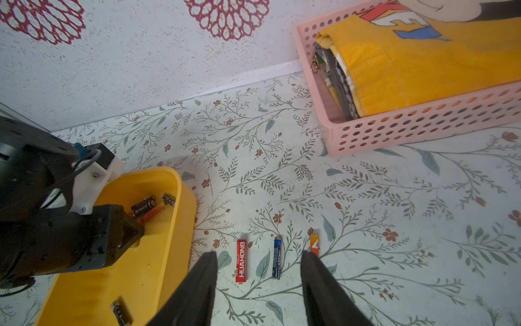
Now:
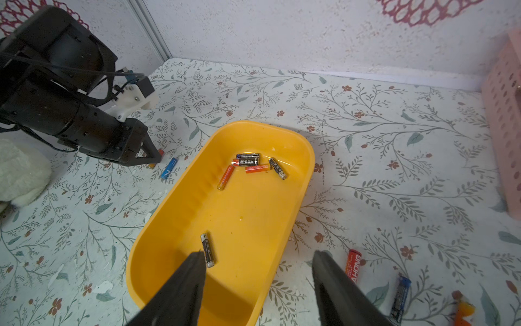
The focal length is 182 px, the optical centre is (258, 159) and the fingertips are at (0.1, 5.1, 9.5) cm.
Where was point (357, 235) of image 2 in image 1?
[243, 225]
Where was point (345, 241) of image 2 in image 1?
[236, 235]
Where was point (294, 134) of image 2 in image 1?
[163, 168]
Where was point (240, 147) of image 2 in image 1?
[132, 199]
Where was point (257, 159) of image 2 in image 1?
[151, 201]
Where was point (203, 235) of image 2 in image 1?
[113, 304]
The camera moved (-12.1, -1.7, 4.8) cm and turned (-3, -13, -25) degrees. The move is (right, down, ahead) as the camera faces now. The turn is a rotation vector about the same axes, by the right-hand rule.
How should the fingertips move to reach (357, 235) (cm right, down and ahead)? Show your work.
Same point in image 1: (243, 225)
Lens distortion: small
Without the rotation = (243, 225) rotated by (3, 13, 25) degrees = (259, 211)
Parallax in x = 259 - 357 = -98 px
Pixels from centre = 259 - 258 = 1 px
Depth = (focal length * move right - pixels from centre * move ahead) / parallax = (182 * (-12.1) - 1 * 4.8) / (-98) = (-2202.2 - 4.8) / (-98) = -2207 / (-98) = 22.5 cm
Right of the camera ~ 12.3 cm
Down from the camera ~ 8.7 cm
Offset = (right, down, depth) - fingertips = (12.3, 8.7, 22.5) - (0.1, 5.1, 9.5) = (12.2, 3.6, 13.0) cm
If I closed now, would that point be between the fingertips? no
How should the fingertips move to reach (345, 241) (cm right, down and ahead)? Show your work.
Same point in image 1: (236, 235)
Lens distortion: small
Without the rotation = (236, 235) rotated by (3, 13, 25) degrees = (249, 216)
Parallax in x = 249 - 345 = -96 px
Pixels from centre = 249 - 258 = -9 px
Depth = (focal length * move right - pixels from centre * move ahead) / parallax = (182 * (-12.1) - (-9) * 4.8) / (-96) = (-2202.2 - (-43.2)) / (-96) = -2159 / (-96) = 22.5 cm
Right of the camera ~ 10.8 cm
Down from the camera ~ 9.4 cm
Offset = (right, down, depth) - fingertips = (10.8, 9.4, 22.5) - (0.1, 5.1, 9.5) = (10.7, 4.3, 13.0) cm
If I closed now, would that point be between the fingertips? no
